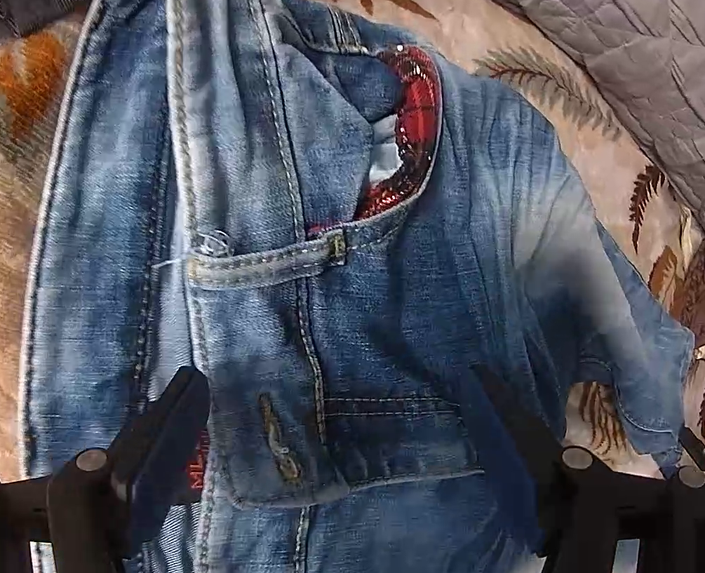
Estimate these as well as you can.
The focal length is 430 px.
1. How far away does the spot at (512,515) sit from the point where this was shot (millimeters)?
Approximately 77 mm.
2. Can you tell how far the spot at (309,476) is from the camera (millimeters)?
Approximately 138 mm.
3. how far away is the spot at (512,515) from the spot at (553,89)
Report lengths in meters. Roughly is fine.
Approximately 0.32 m.
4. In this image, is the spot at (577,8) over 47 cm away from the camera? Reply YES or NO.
NO.
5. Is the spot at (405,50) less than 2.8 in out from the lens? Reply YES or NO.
NO.
